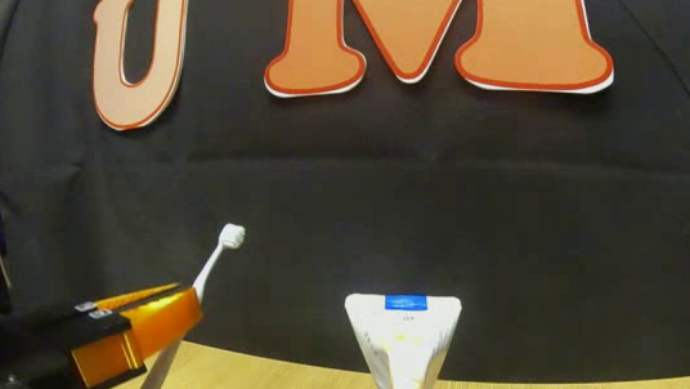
[request] Is the black cloth wall located at (549, 223) more remote from the camera than the toothpaste tube located at (403, 352)?
[reply] yep
[request] Guess how far the spot at pixel (357, 147) is from the lens. Answer in a sentence.
[reply] It's 0.413 m away.
[request] Give the depth of the spot at pixel (412, 226) relative to the camera. Tell me briefly.
[reply] Around 0.408 m.
[request] Estimate the distance between the camera and the spot at pixel (355, 117). Tell me briefly.
[reply] Estimated at 0.408 m.
[request] quick q: the spot at pixel (467, 4) under 0.5 m from the cam?
[reply] yep
[request] Which one is closer up, the spot at pixel (158, 103) or the spot at pixel (541, 173)? Tell me briefly.
[reply] The spot at pixel (541, 173).
[request] Guess how far the spot at pixel (314, 16) is from the lens. Tell me briefly.
[reply] 0.401 m.
